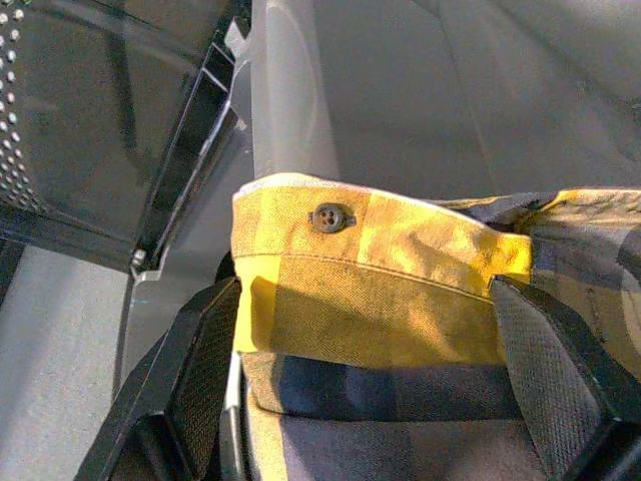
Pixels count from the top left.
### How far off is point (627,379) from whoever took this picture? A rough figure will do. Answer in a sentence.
The camera is 3 inches from point (627,379).

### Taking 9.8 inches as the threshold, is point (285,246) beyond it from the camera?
no

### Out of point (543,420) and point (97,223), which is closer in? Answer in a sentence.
Point (543,420) is the nearer one.

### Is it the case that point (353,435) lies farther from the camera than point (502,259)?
no

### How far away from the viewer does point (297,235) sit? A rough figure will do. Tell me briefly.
Around 4 inches.

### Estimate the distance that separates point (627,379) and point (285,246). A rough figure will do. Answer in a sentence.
That's roughly 3 inches.

